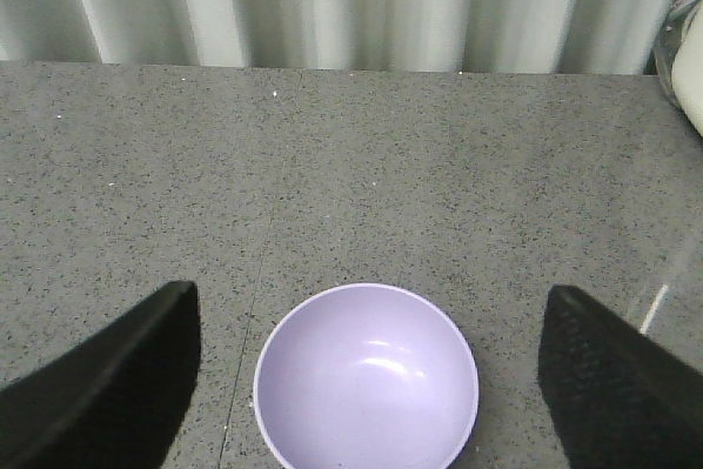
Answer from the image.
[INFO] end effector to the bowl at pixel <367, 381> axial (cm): 22
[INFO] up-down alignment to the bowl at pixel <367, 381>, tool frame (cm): 20 down
